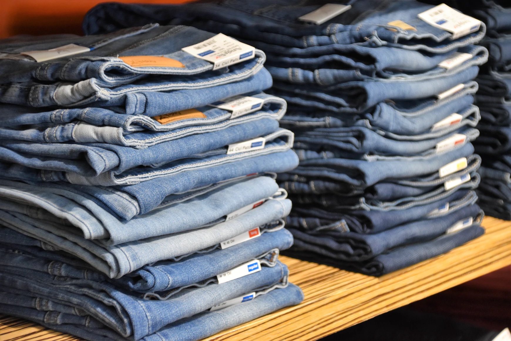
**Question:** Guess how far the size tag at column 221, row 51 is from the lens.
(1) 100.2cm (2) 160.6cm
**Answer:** 1

